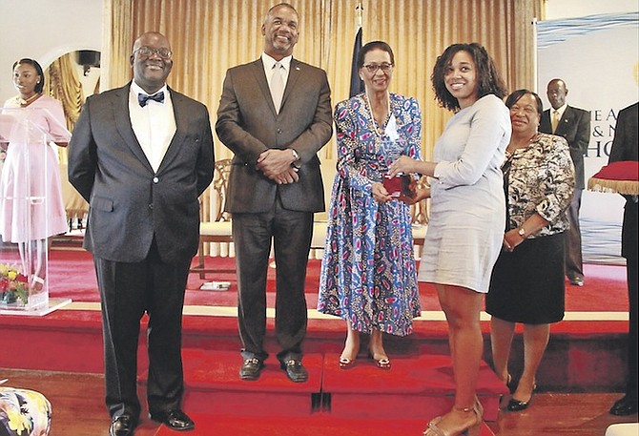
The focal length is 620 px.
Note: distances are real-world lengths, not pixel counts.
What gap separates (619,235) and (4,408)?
2167 millimetres

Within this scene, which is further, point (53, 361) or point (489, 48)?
point (489, 48)

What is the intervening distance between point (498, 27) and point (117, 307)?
15.7ft

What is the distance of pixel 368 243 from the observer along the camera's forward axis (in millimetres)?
2564

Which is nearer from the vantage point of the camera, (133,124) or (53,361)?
(133,124)

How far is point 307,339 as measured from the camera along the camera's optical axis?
3.02 meters

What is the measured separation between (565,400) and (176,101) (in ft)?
7.16

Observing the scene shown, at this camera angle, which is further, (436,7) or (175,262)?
(436,7)

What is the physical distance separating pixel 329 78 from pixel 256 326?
3828mm

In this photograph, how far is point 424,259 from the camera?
7.41 ft

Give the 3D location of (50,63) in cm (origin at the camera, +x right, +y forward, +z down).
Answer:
(-279, 638, -160)

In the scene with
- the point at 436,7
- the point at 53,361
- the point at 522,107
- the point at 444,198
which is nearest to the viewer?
the point at 444,198

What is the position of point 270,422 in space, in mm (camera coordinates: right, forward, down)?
(-199, 2494, 826)

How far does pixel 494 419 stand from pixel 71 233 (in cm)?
505

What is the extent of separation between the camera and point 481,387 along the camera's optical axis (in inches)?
101

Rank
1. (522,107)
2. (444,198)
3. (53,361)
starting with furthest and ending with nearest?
(53,361) → (522,107) → (444,198)

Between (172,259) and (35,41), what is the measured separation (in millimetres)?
4572

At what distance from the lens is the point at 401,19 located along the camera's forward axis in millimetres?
5820

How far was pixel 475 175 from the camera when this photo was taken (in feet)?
6.88

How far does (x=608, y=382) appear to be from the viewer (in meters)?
2.96

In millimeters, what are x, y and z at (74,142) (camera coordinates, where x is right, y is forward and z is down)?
(-910, 2293, -280)

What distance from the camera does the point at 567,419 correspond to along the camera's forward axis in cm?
264

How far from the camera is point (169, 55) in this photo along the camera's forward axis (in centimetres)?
228
